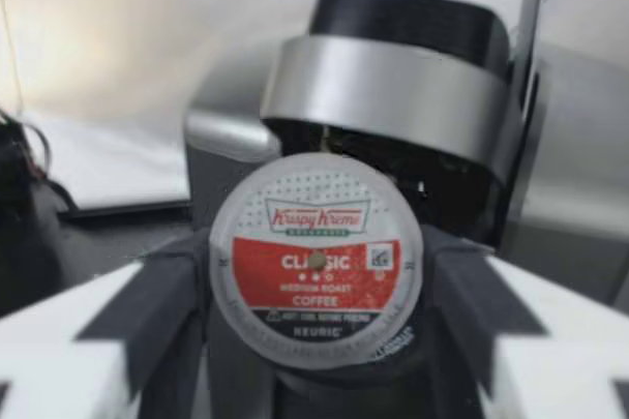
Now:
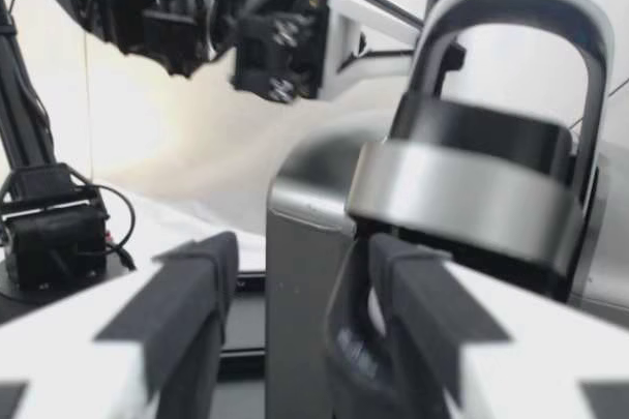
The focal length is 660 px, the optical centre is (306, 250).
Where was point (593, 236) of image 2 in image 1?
[532, 146]
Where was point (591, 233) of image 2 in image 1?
[530, 142]
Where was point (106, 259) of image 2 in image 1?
[32, 197]
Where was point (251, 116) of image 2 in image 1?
[184, 30]
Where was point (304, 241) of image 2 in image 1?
[227, 175]
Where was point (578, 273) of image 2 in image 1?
[518, 192]
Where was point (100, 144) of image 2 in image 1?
[25, 70]
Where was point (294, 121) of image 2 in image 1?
[230, 33]
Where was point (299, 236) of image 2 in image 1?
[221, 169]
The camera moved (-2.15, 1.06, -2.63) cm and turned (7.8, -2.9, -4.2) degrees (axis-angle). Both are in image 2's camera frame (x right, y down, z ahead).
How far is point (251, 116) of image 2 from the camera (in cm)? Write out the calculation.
Match in image 1: (184, 30)
Lens distortion: small
Corrected for the turn = (184, 30) rotated by (-7.8, 2.9, 4.2) degrees = (234, 121)
Shift in x = 234 − 251 = -17 px
Pixels from centre = 234 − 306 = -72 px
Depth = (focal length × move right − pixels from centre × move ahead) ÷ shift = (660 × (-2.15) − (-72) × (-2.63)) ÷ (-17) = (-1419 − 189.36) ÷ (-17) = -1608.36 ÷ (-17) = 94.6 cm
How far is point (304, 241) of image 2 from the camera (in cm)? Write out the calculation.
Match in image 1: (227, 175)
Lens distortion: small
Corrected for the turn = (227, 175) rotated by (-7.8, 2.9, 4.2) degrees = (263, 261)
Shift in x = 263 − 304 = -41 px
Pixels from centre = 263 − 306 = -43 px
Depth = (focal length × move right − pixels from centre × move ahead) ÷ shift = (660 × (-2.15) − (-43) × (-2.63)) ÷ (-41) = (-1419 − 113.09) ÷ (-41) = -1532.09 ÷ (-41) = 37.4 cm
